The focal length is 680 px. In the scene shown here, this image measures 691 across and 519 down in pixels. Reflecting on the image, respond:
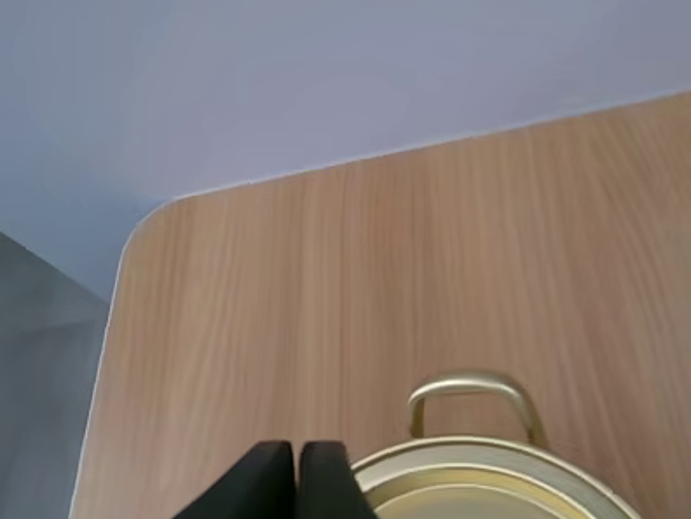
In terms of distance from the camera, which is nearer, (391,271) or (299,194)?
(391,271)

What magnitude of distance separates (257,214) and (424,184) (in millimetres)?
115

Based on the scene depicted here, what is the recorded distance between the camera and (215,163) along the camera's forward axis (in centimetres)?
46.2

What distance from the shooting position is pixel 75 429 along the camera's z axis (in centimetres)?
129.1

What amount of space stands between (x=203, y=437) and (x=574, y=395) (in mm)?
205

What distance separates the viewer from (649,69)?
0.384m

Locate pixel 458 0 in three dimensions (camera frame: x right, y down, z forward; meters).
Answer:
(0.057, -0.131, 0.349)

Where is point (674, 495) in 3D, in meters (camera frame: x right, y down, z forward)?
(0.147, 0.105, 0.290)

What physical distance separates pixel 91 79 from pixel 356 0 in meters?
0.160

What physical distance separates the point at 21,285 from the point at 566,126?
1428 millimetres

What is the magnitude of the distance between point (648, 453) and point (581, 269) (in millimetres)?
103

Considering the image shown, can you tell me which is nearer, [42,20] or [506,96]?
[42,20]

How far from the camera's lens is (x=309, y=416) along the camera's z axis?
370 mm

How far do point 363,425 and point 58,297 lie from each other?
4.238 feet

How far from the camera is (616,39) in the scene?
367 mm

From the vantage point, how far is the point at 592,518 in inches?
9.07

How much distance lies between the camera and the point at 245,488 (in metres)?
0.096

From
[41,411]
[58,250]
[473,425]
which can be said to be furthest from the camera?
[41,411]

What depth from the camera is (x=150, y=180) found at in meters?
0.480

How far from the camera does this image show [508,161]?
0.414 m

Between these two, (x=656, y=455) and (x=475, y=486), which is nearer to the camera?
(x=475, y=486)

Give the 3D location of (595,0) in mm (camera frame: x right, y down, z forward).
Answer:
(128, -131, 346)

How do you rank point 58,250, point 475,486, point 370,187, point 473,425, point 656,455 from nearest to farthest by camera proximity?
point 475,486 < point 656,455 < point 473,425 < point 370,187 < point 58,250
